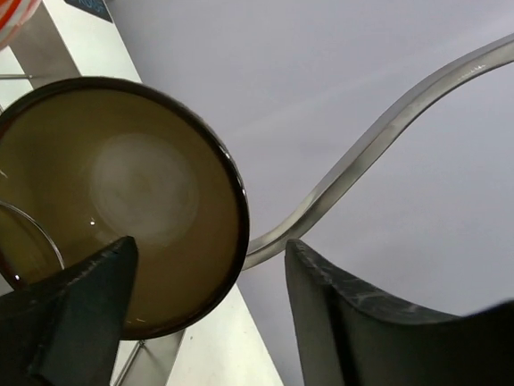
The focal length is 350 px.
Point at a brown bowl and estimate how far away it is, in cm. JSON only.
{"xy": [102, 158], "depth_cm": 14.8}
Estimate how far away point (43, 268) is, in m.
0.160
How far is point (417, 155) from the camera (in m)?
0.502
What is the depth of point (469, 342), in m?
0.041
